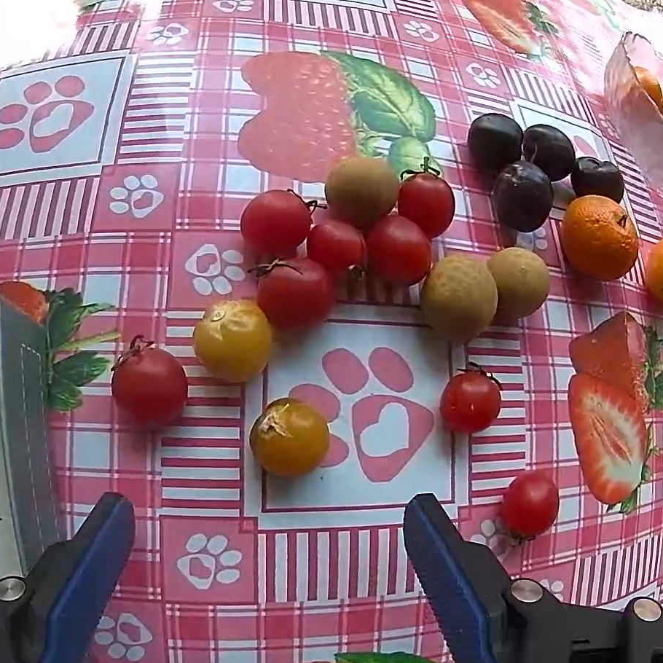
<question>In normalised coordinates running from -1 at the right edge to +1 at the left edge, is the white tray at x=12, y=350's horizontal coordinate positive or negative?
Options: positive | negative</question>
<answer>positive</answer>
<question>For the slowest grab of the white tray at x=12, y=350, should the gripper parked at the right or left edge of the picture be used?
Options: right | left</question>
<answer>right</answer>
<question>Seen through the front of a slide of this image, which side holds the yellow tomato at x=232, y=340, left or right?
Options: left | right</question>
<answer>left</answer>
